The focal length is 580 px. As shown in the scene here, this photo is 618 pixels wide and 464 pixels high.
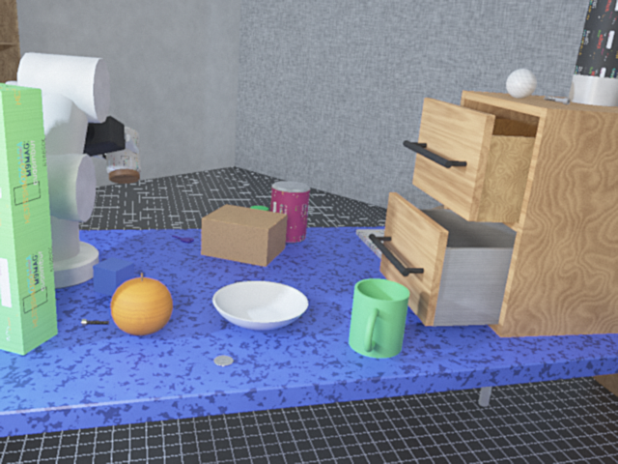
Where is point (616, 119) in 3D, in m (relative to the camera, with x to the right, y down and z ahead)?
(0.399, -0.146, 0.751)

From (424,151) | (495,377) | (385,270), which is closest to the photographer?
(495,377)

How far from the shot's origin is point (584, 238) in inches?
31.55

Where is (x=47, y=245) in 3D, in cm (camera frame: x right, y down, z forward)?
(-31.3, 1.6, 69.4)

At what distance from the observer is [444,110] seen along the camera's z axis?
2.774 ft

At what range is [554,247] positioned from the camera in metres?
0.796

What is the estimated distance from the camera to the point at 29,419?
0.595m

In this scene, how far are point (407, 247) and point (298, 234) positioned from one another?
0.300 meters

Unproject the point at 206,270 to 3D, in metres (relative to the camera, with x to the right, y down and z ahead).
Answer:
(-0.173, 0.064, 0.975)

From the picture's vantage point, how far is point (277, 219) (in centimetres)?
104.3

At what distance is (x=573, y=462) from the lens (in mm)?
1511

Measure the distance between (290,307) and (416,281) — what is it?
0.188 metres

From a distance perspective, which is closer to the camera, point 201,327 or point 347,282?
point 201,327

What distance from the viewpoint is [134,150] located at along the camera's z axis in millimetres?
1271

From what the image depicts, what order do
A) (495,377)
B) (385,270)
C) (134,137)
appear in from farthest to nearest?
(134,137) → (385,270) → (495,377)

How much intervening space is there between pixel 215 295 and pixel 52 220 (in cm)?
27.0

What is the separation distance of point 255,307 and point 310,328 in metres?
0.092

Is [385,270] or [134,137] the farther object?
[134,137]

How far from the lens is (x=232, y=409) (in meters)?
0.658

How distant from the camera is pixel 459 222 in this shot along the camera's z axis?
990 millimetres

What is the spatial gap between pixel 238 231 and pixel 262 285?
0.165m

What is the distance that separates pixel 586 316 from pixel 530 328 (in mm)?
90
